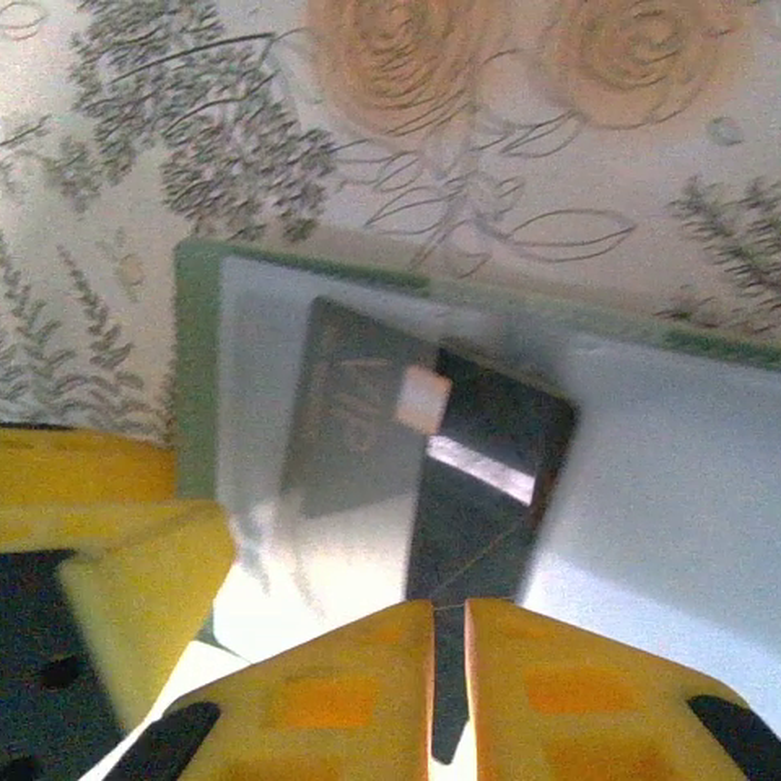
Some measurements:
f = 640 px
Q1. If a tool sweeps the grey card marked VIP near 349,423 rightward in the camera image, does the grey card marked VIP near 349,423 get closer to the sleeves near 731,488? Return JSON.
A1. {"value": "yes"}

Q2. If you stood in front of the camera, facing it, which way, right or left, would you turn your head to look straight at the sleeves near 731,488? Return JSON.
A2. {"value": "left"}

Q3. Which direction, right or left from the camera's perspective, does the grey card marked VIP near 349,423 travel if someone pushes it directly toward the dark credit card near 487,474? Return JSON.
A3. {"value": "right"}

